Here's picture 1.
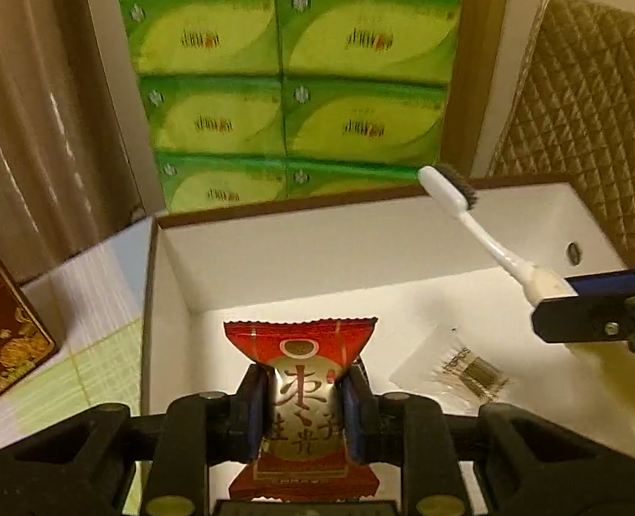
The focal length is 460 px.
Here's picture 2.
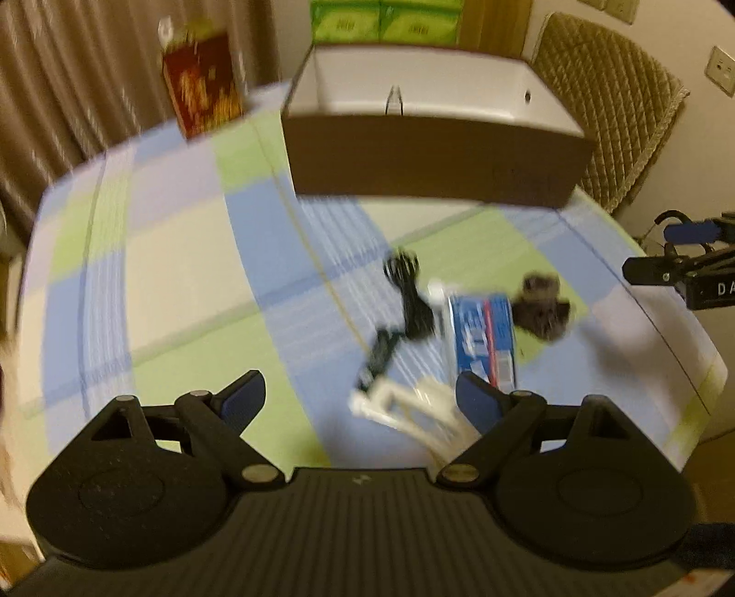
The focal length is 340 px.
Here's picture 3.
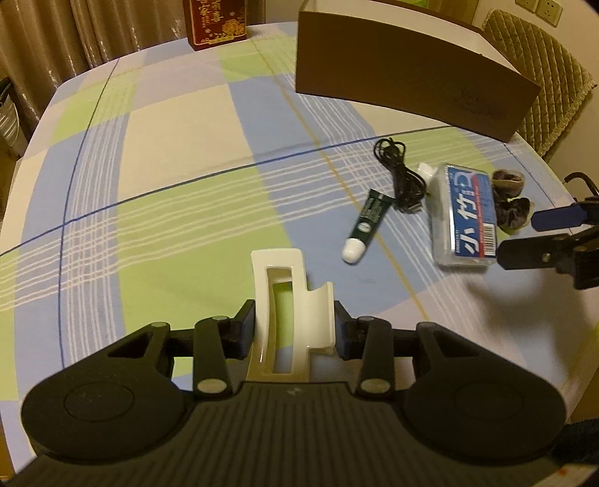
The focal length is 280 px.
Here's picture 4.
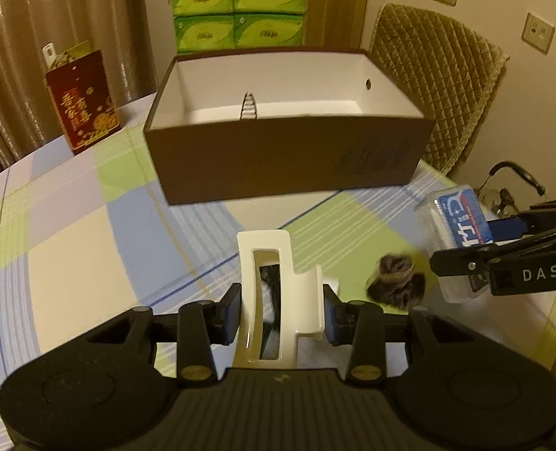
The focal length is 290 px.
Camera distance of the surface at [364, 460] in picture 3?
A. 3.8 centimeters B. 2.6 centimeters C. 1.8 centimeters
A
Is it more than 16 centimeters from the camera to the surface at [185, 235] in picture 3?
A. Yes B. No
A
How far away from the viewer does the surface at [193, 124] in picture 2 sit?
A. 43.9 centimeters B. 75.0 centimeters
A
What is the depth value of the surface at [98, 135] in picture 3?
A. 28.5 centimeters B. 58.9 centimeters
A
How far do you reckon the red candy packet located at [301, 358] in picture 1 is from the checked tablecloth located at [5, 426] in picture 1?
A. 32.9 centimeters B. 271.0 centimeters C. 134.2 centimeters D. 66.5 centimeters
A
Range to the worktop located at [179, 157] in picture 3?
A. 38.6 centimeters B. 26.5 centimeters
B
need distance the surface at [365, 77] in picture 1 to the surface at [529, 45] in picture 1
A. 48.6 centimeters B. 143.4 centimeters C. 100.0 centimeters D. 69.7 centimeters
A
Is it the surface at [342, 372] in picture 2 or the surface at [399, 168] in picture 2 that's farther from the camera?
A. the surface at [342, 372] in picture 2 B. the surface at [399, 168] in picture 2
B
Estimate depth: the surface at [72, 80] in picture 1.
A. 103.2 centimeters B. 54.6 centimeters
A
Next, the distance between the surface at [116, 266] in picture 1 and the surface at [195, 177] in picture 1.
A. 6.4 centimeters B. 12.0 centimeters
B
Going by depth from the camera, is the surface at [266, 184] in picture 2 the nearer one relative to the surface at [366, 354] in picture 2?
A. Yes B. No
B
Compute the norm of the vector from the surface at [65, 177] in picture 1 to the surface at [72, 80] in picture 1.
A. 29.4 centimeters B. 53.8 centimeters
A
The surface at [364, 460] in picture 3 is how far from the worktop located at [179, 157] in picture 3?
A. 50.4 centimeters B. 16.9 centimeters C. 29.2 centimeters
C
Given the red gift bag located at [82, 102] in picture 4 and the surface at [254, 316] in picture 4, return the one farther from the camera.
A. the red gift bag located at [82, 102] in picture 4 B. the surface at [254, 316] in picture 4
A
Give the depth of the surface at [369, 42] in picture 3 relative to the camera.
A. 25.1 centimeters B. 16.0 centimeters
A
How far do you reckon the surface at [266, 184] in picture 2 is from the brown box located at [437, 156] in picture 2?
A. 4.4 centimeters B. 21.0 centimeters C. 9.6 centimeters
B
